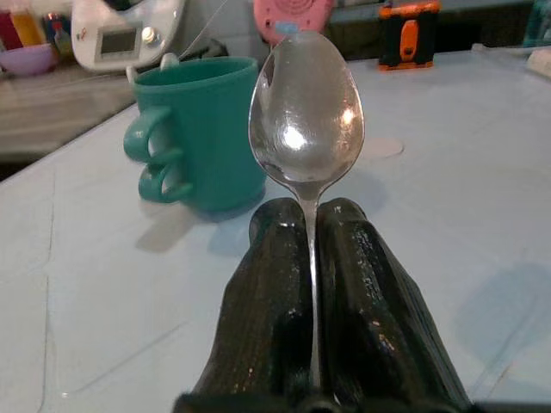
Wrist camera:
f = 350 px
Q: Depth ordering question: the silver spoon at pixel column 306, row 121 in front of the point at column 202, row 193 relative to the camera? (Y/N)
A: Y
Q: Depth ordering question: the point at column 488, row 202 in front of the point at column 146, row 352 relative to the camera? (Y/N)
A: N
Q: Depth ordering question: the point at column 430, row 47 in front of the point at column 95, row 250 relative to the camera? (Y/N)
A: N
